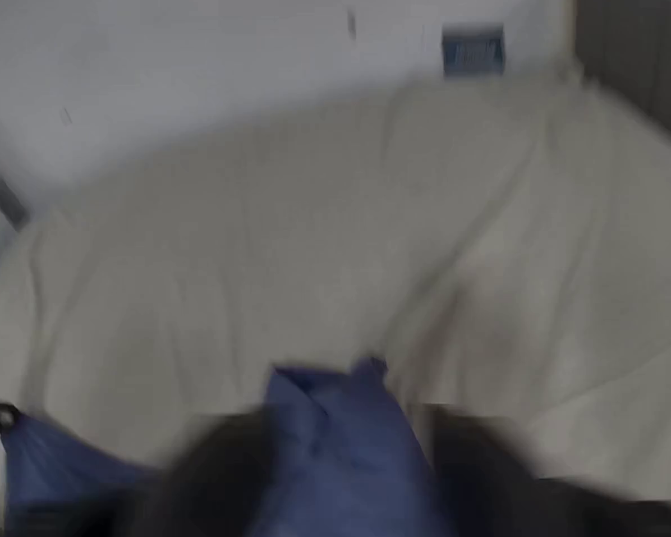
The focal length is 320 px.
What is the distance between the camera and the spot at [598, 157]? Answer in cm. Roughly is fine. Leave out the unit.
31
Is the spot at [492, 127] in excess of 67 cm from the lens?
No.
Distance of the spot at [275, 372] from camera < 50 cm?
Yes.
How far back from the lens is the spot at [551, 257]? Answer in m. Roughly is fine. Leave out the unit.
0.25
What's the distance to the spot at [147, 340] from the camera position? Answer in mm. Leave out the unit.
319
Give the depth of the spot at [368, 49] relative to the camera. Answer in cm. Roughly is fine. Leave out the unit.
70
